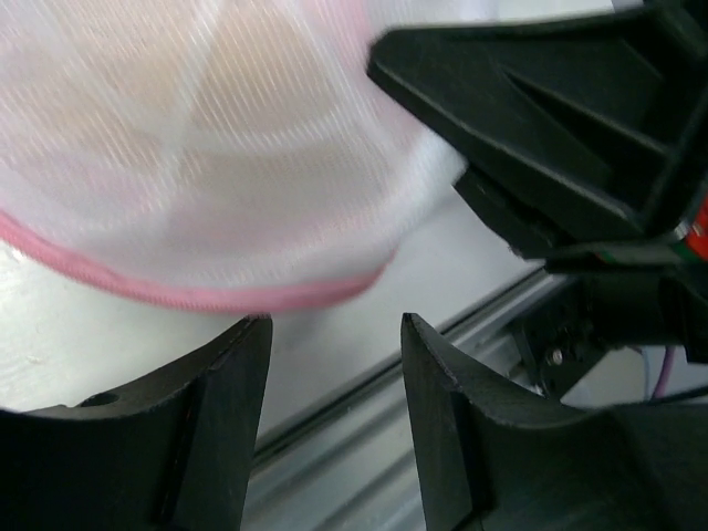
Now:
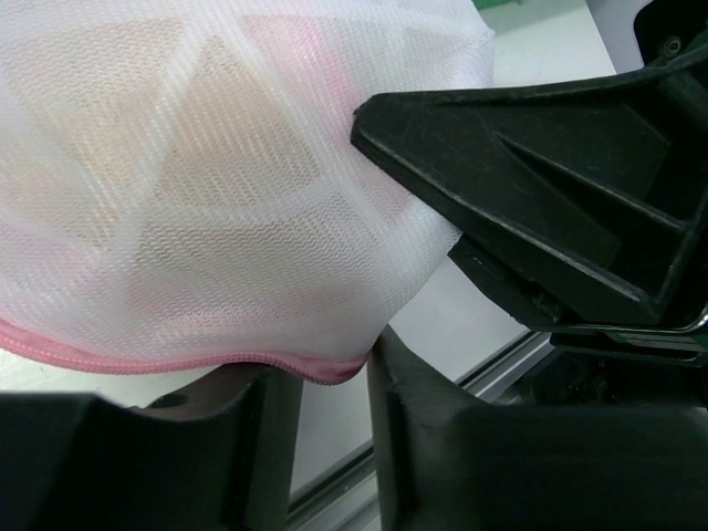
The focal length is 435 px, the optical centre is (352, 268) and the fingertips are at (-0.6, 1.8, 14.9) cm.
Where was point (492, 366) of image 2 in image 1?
[485, 309]
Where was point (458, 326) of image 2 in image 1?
[455, 268]
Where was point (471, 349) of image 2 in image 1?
[466, 290]
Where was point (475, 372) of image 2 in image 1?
[469, 313]
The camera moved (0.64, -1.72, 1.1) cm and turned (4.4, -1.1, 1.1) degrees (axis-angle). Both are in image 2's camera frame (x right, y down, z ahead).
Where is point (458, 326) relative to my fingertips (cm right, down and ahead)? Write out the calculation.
In image 1: (455, 268)
Lens distortion: small
With the camera's turn undone = (455, 268) rotated by (-4.4, 1.1, -1.1) degrees = (464, 299)
Shift in y = 299 - 326 = -27 px
Pixels from centre = 299 - 268 = 31 px
Depth = (focal length · move down - pixels from centre · move ahead) / shift = (435 · (-1.72) - 31 · 1.1) / (-27) = (-748.2 - 34.1) / (-27) = -782.3 / (-27) = 29.0 cm
Right of the camera = (x - centre x) · depth / focal length = (458 - 352) · 29.0 / 435 = 7.1 cm
Down from the camera = (y - centre y) · depth / focal length = (326 - 268) · 29.0 / 435 = 3.9 cm
Offset = (right, down, depth) - fingertips = (7.1, 3.9, 29.0) - (-0.6, 1.8, 14.9) = (7.7, 2.1, 14.1) cm
Between the fingers? no
